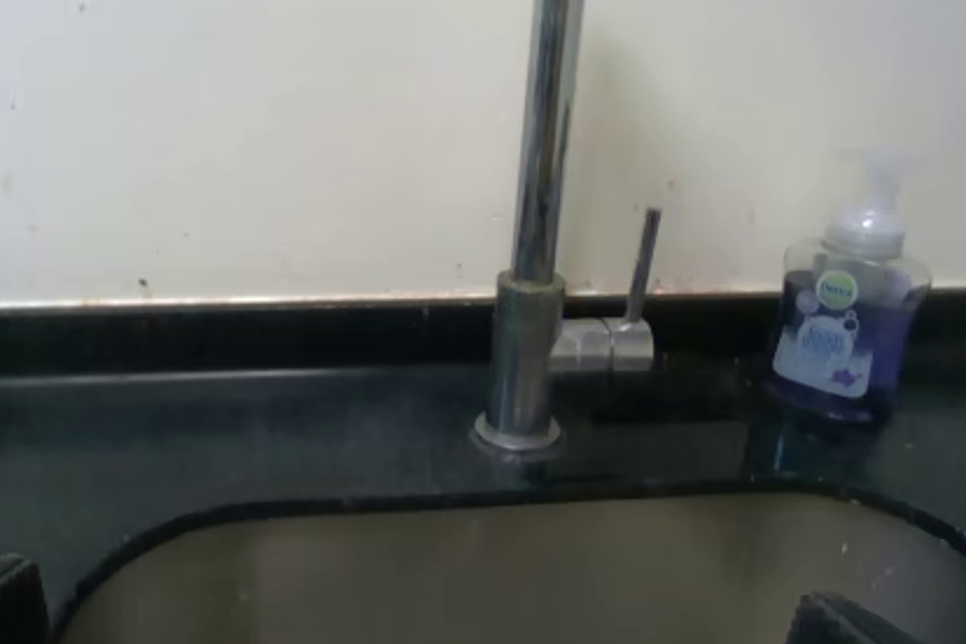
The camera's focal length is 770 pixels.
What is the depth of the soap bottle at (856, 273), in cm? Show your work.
Real size ≈ 15.8 cm
Opposite edges: (812, 411), (893, 160)
Size in the image = √((893 - 812)² + (411 - 160)²) = 264 px
Distance from the camera = focal length · real size / size in the image = 770 · 15.8 / 264 = 46.1 cm
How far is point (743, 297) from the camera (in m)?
0.522
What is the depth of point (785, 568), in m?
0.424
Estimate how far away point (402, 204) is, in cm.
47.5
